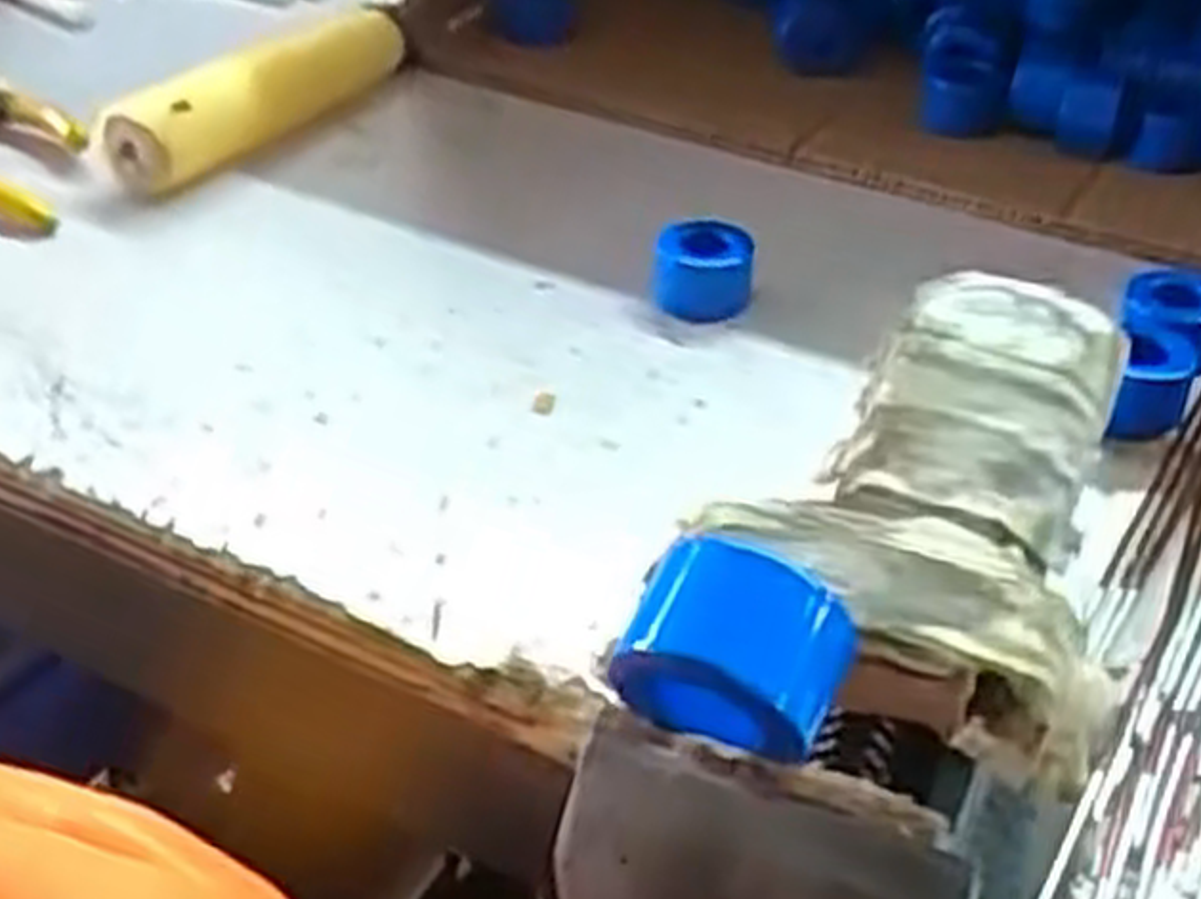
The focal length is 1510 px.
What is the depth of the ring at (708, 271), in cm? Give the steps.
Opposite edges: (702, 218), (702, 325)
Real size ≈ 3.0 cm
Apparent size = 325 - 218 = 107 px
Depth = focal length · real size / apparent size = 1510 · 3.0 / 107 = 42.3 cm
